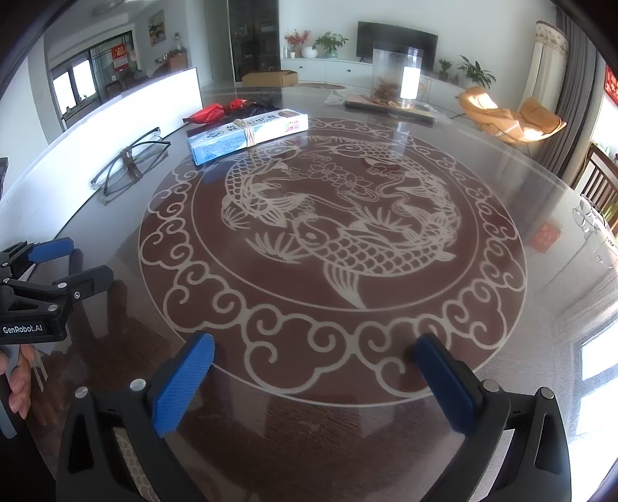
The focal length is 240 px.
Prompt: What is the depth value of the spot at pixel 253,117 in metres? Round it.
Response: 0.24 m

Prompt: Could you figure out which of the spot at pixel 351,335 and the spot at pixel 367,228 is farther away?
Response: The spot at pixel 367,228

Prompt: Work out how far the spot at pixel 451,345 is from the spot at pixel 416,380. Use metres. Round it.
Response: 0.03 m

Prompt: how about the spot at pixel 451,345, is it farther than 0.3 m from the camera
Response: No

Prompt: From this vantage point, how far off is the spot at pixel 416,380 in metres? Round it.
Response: 0.10 m

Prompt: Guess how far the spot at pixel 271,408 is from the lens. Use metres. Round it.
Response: 0.09 m

